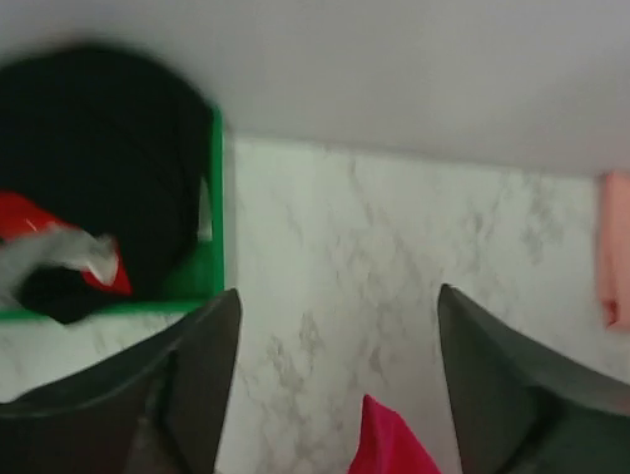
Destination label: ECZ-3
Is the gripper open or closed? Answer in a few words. It is open.
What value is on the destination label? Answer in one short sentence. The destination label says ECZ-3.
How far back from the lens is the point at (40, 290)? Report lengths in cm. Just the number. 47.4
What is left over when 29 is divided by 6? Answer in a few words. A remainder of 5.
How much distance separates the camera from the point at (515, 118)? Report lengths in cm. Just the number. 56.5
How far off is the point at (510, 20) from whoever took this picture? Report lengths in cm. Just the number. 42.6
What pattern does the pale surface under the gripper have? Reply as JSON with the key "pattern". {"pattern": "marbled"}
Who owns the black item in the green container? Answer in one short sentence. The photo can't show who owns it.
